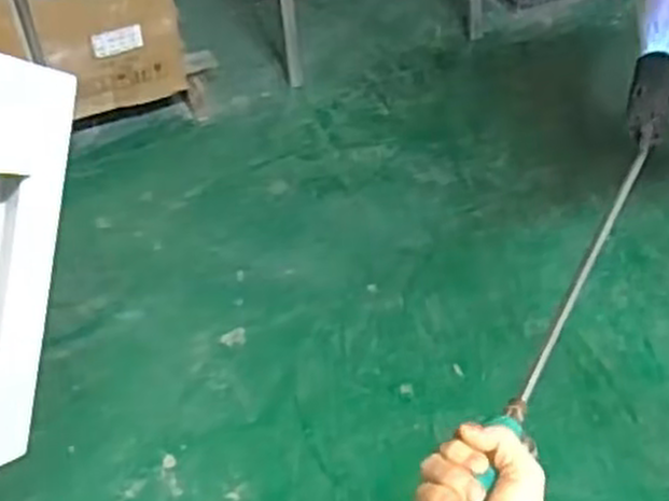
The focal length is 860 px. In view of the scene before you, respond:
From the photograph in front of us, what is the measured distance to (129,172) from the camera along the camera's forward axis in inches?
72.46

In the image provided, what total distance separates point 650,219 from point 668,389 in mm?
407

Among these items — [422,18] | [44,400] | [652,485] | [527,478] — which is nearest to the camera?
[527,478]

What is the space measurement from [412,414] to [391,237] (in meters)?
0.402

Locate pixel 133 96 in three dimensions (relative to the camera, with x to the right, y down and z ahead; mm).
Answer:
(-435, -334, 1889)

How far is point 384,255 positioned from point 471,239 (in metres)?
0.179

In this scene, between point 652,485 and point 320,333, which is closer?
point 652,485

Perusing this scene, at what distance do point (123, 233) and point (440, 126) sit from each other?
0.746m

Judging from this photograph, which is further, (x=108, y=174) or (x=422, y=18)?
(x=422, y=18)

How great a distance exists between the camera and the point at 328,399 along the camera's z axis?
4.827 feet

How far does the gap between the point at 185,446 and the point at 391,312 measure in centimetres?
43.9

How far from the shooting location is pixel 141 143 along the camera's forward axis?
1910mm

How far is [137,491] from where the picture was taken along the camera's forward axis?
132.8 centimetres

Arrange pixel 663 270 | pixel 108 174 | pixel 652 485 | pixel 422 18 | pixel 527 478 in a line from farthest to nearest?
pixel 422 18
pixel 108 174
pixel 663 270
pixel 652 485
pixel 527 478

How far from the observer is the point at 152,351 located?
152.4 centimetres

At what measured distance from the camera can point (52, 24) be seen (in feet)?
5.663

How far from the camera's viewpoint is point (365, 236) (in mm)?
1706

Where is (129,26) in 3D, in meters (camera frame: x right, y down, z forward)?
(-0.416, -0.457, 1.781)

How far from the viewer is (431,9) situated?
228.1 cm

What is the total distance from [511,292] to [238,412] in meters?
0.578

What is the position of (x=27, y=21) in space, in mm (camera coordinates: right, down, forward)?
(-593, -444, 1702)

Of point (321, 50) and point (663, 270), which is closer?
point (663, 270)

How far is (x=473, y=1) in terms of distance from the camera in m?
2.238
